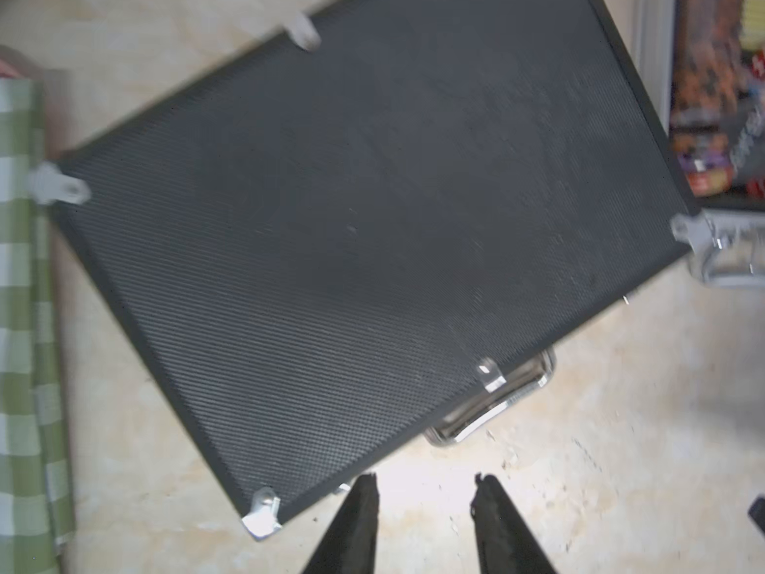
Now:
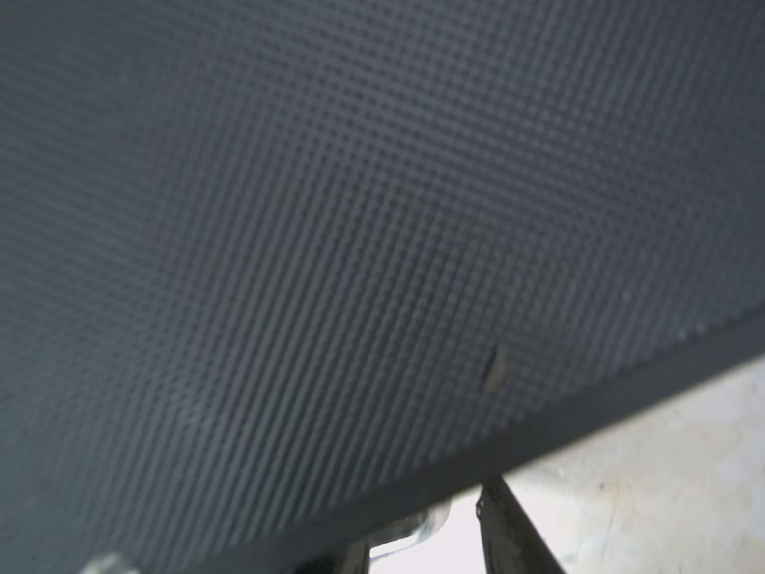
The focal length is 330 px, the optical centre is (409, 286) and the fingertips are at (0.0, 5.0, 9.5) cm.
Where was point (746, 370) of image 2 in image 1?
[666, 273]
